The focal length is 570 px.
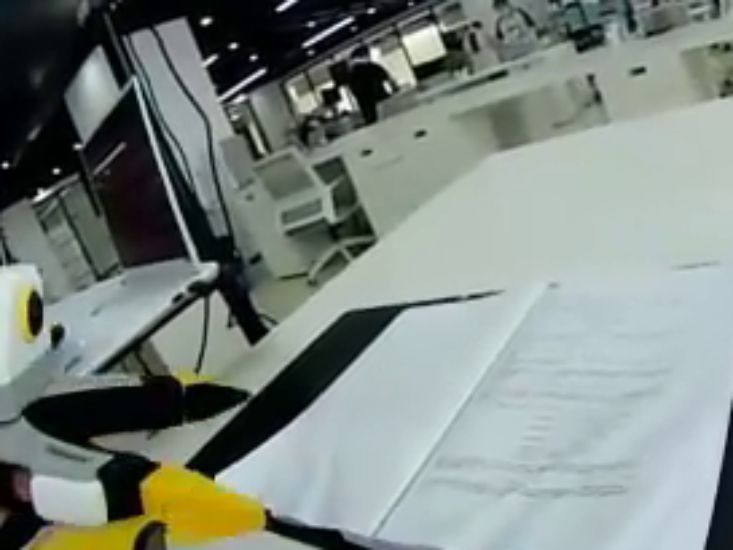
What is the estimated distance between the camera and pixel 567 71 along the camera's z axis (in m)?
2.57

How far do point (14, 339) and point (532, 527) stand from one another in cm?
26.3

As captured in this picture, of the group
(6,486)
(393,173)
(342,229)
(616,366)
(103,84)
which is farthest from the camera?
(103,84)

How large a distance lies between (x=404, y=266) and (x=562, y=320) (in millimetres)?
373

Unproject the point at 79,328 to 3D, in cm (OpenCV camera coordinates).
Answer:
(-44.5, 7.7, 78.9)

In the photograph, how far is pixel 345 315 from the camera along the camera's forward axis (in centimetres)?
71.4

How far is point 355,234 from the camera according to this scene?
136.46 inches

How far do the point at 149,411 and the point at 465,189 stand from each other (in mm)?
854

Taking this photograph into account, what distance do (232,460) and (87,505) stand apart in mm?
315

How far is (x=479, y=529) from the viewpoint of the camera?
271mm

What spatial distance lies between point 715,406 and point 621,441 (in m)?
0.06

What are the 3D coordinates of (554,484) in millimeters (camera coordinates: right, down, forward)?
(97, 112, 276)

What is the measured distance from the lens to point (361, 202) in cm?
312.5

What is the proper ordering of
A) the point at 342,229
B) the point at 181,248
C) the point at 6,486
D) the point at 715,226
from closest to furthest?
1. the point at 6,486
2. the point at 715,226
3. the point at 181,248
4. the point at 342,229

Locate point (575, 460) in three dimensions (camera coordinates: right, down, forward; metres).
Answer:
(0.113, 0.103, 0.285)

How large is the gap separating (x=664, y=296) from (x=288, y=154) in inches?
124.20

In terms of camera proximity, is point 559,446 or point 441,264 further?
point 441,264

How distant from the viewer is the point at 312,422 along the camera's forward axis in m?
0.49

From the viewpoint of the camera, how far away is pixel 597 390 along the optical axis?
1.086 feet

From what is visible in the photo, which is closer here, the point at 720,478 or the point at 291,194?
the point at 720,478

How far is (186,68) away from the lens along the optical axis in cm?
460.2

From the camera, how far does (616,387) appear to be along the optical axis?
32.4 cm

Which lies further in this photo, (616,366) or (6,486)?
(616,366)
